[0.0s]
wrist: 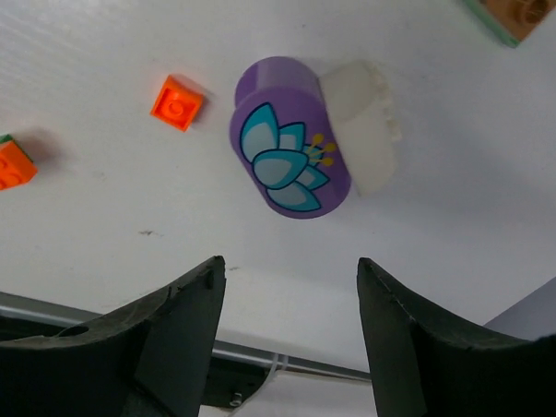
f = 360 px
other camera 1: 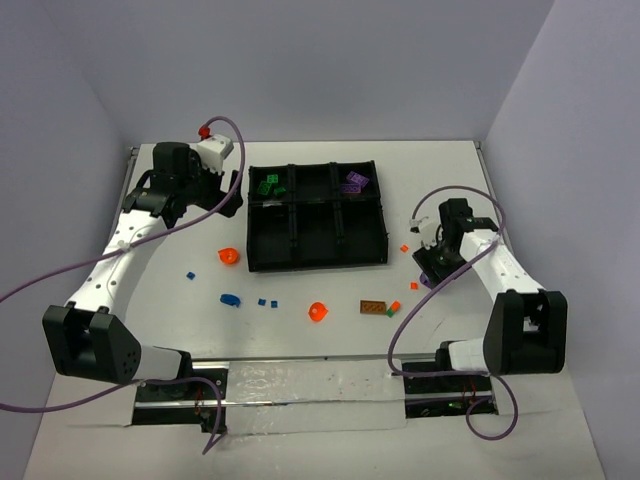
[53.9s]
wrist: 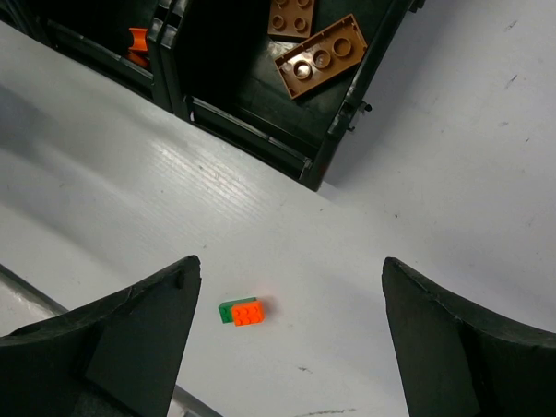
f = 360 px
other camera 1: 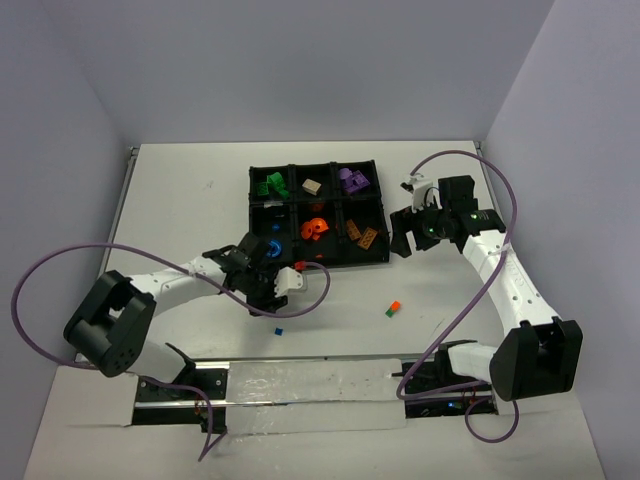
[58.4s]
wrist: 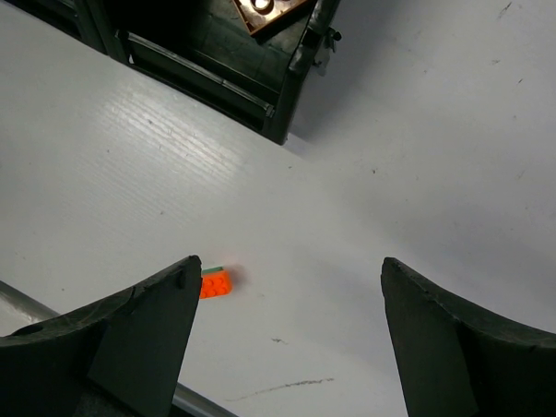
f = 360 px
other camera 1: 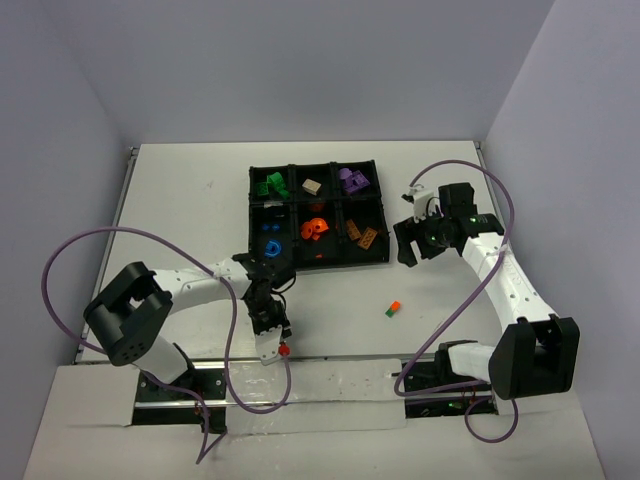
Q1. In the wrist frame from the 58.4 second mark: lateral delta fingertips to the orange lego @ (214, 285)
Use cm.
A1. 6 cm left

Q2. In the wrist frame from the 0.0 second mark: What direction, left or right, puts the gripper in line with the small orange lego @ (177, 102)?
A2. left

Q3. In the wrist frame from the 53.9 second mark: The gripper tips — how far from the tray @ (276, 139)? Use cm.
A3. roughly 12 cm

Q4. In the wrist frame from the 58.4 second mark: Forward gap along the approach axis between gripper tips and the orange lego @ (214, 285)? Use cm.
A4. roughly 5 cm

